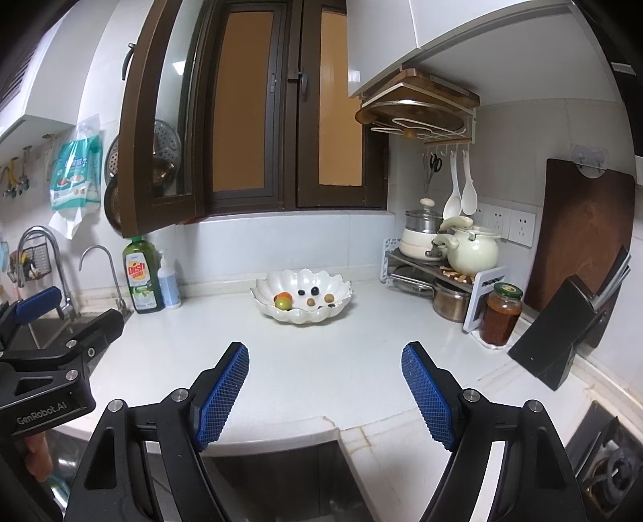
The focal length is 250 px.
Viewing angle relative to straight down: 73°
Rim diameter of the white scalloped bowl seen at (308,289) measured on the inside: 26.7 cm
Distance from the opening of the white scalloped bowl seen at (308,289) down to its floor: 5.8 cm
